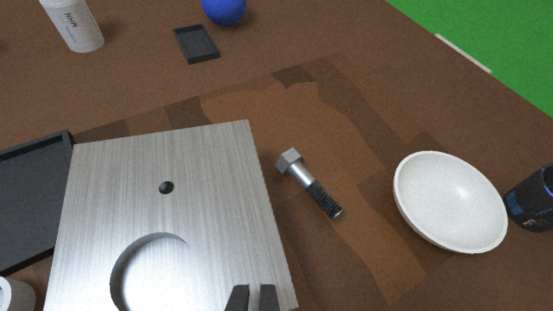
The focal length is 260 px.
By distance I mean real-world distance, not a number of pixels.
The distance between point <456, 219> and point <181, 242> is 25 centimeters.
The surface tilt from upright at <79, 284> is 90 degrees.
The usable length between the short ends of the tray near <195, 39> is 7 centimeters.
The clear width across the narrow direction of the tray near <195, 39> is 4 centimeters.
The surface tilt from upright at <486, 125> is 90 degrees.
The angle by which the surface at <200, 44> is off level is 0 degrees.
